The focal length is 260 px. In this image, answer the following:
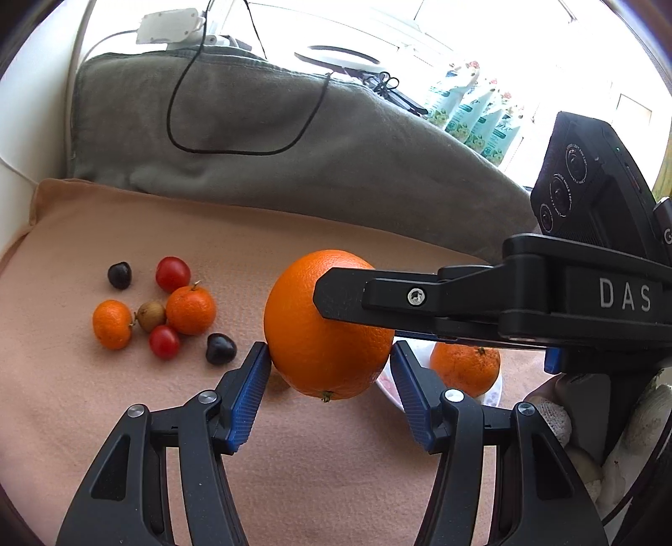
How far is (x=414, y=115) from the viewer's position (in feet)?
0.924

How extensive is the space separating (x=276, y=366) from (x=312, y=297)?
1.55 inches

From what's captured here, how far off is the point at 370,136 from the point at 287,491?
13.41 inches

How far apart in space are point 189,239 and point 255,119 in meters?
0.151

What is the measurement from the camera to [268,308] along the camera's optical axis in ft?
0.368

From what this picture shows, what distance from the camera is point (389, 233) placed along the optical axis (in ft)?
1.284

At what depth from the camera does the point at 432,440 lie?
6.3cm

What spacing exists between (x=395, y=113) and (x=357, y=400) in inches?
12.34

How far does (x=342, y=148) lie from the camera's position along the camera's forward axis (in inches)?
10.61

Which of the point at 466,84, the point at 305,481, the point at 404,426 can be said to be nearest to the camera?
the point at 305,481

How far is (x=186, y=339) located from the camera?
0.178 metres

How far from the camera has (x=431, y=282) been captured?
7.1 cm

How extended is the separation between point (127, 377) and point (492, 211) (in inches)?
21.23

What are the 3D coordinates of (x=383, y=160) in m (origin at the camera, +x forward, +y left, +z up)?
(0.289, -0.064, 0.145)

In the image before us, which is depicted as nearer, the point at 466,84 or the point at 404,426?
the point at 404,426

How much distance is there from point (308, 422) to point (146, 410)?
0.420 feet

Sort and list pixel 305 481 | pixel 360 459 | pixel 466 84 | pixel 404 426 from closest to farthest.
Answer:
pixel 305 481, pixel 360 459, pixel 404 426, pixel 466 84

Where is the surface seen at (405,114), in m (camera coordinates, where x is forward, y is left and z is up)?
(0.268, -0.093, 0.208)

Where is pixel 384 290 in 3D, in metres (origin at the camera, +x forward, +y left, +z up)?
(0.079, -0.016, -0.003)

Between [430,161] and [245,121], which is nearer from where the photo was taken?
[245,121]

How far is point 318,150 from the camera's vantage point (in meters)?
0.268

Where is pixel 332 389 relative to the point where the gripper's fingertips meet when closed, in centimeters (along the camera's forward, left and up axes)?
(-2.9, -0.1, -1.1)

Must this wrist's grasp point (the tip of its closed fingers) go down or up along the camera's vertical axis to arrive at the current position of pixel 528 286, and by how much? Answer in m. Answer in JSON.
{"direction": "up", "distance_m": 0.033}

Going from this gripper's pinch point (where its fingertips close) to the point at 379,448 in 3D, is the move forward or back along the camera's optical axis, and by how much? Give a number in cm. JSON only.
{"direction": "forward", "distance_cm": 3.1}

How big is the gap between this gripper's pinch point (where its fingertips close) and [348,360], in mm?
34

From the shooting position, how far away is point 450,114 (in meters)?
0.416

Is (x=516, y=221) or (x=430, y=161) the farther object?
(x=516, y=221)
